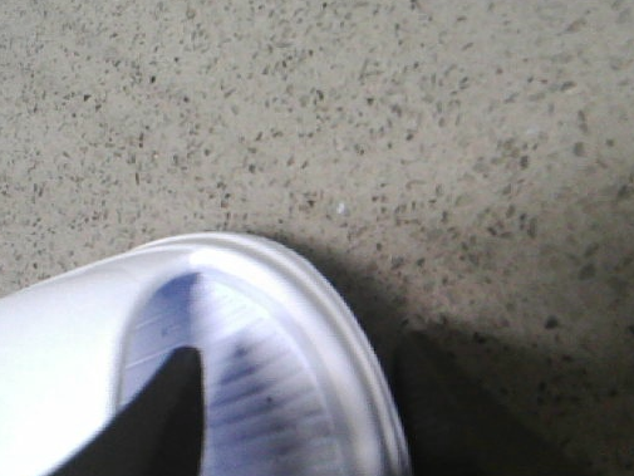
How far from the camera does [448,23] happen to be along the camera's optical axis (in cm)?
15.2

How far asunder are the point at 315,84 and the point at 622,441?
11.0cm

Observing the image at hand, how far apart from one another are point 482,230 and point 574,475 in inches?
2.68

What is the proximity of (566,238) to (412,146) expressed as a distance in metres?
0.04

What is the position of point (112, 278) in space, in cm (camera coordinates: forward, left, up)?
(17.9, 6.0, -1.2)

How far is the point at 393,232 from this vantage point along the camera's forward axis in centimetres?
14.3

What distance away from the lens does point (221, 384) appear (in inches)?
6.29

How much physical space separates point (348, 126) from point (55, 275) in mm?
109

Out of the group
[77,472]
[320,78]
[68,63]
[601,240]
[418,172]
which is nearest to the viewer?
[77,472]

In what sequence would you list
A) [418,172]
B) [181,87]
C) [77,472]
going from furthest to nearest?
[181,87], [418,172], [77,472]

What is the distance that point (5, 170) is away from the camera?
229mm

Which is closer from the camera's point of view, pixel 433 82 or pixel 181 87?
pixel 433 82

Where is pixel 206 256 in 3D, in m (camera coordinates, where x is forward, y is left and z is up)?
(0.165, 0.030, -0.005)

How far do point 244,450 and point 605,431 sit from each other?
0.08 metres

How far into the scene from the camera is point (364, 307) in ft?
0.46

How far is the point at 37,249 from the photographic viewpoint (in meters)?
0.21

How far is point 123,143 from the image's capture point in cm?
20.0

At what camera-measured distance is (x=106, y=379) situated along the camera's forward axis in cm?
16.2

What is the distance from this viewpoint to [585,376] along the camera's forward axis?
11.7cm

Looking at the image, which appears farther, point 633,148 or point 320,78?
point 320,78

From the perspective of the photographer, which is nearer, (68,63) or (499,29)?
(499,29)

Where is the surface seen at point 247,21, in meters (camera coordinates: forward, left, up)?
(0.187, 0.021, 0.066)

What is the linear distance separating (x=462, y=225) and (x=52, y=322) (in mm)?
123
